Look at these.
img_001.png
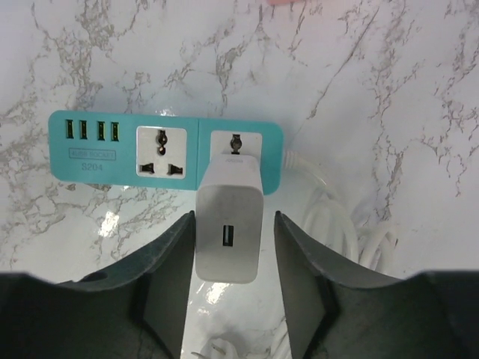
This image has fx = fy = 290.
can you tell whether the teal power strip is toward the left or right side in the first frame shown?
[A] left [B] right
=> A
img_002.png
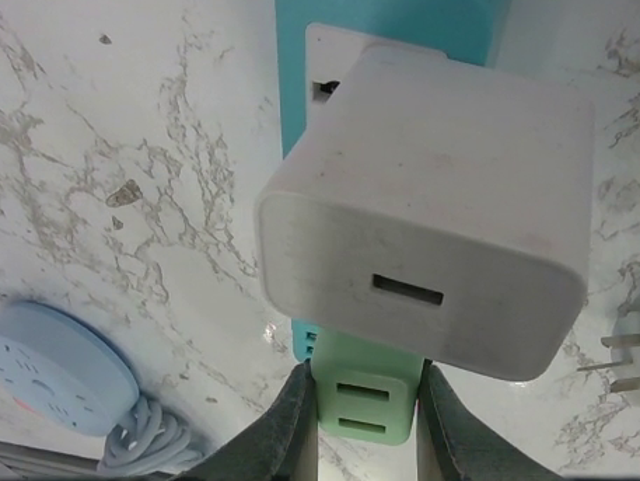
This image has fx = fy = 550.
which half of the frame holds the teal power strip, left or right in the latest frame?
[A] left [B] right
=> B
